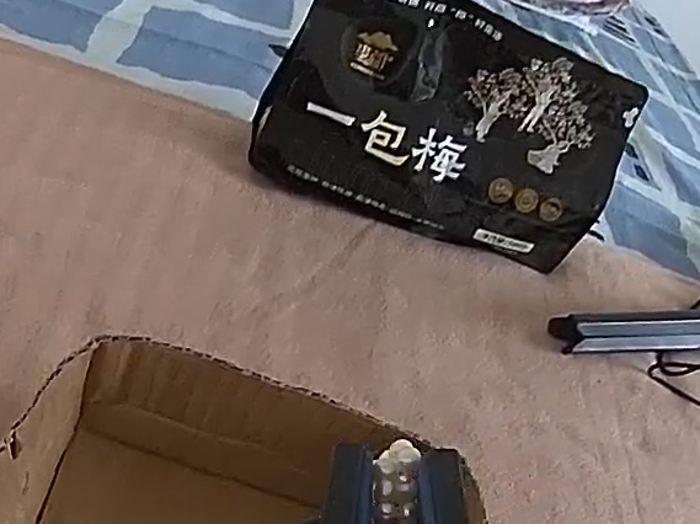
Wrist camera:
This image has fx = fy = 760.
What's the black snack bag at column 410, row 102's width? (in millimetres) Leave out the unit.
147
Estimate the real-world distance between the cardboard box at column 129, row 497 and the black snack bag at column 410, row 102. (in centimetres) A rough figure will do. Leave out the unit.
29
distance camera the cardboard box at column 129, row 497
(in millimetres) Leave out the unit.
285
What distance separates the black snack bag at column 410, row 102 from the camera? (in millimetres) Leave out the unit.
463
